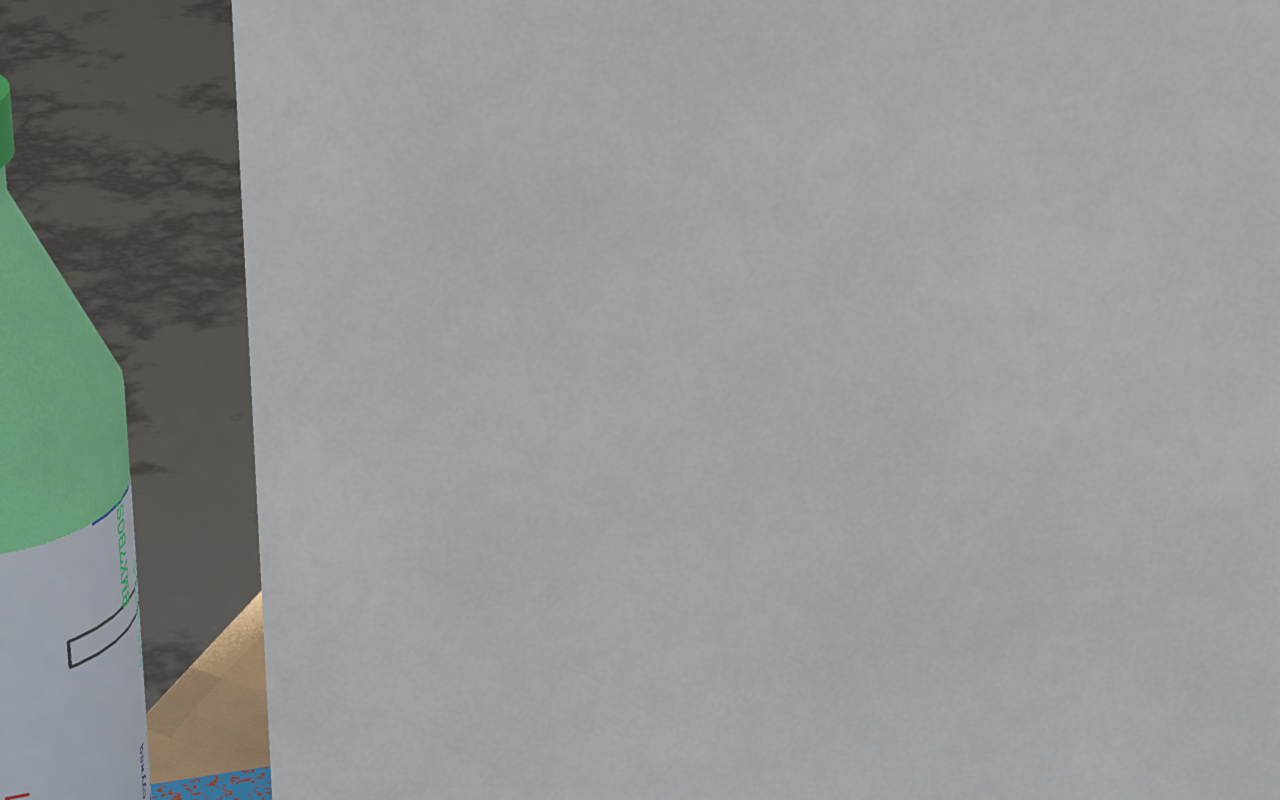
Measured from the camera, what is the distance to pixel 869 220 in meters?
0.54

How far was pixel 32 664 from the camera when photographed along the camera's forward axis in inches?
32.14

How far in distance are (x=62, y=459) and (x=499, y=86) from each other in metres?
0.29

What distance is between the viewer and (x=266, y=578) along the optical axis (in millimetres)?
559

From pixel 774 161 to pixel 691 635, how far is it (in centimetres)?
6.9

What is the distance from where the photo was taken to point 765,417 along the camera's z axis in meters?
0.55

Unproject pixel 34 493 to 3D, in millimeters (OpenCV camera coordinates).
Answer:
(-115, 18, 803)

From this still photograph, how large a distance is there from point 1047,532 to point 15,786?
32.5cm

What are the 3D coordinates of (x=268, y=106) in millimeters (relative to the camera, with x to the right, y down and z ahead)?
(-47, -37, 531)

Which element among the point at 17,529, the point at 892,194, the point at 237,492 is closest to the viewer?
the point at 892,194

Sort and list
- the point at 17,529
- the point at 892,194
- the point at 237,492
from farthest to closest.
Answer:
the point at 237,492 > the point at 17,529 > the point at 892,194

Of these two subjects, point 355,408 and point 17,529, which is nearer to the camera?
point 355,408

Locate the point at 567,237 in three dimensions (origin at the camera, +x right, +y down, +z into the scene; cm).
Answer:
(-0.9, -2.1, 53.9)

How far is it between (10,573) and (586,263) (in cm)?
29.4

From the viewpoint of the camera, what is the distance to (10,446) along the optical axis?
797 millimetres

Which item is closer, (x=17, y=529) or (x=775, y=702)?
(x=775, y=702)

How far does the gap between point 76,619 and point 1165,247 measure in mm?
336

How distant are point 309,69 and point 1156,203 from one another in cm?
10.9

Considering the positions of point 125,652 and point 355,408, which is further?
point 125,652

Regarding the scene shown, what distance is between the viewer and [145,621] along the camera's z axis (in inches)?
94.83

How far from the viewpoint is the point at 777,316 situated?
0.54 m

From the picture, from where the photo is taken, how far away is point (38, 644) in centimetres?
81.5

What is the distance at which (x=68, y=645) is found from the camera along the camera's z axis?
0.82 meters
